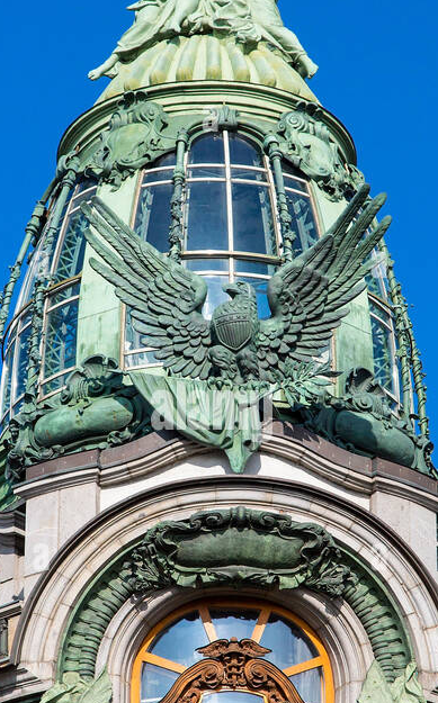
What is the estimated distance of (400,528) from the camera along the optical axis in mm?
48537

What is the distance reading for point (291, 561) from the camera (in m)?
47.2

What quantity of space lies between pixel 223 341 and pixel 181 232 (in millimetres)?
4668

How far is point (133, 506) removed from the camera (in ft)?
156

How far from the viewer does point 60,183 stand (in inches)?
2215

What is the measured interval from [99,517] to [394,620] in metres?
4.63

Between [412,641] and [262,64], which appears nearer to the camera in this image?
[412,641]

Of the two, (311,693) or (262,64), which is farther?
(262,64)

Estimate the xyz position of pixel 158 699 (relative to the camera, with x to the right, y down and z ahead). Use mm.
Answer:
(-887, 5073, 46943)

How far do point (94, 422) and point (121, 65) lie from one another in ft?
31.0

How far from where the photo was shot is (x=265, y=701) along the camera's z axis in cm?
4695

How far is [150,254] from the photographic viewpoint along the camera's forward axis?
4999 cm

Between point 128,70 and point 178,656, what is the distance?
1359cm

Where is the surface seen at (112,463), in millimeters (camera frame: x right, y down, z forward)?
(-1605, 1689, 48405)

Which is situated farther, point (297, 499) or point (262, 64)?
point (262, 64)

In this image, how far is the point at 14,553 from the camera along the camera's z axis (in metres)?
50.4

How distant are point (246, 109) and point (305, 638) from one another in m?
11.7

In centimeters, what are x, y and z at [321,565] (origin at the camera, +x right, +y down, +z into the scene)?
(151, 315, 4742)

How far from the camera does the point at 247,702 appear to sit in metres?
46.9

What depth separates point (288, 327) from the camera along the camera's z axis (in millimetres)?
49421

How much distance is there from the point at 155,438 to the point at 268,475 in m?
1.80
